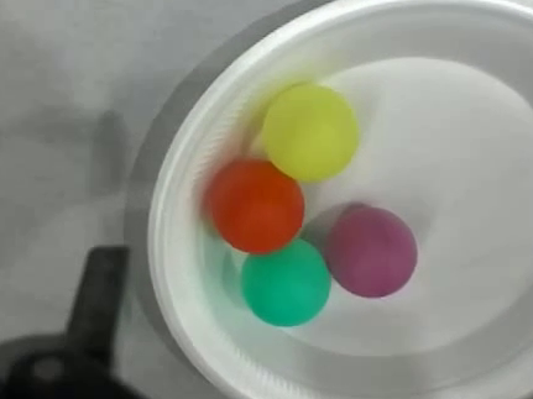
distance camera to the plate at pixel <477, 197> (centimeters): 41.3
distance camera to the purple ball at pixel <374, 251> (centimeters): 38.4
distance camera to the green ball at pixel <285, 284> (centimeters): 38.7
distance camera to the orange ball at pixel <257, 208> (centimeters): 37.2
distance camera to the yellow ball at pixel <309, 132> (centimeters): 37.1
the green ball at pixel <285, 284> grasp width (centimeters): 3.8
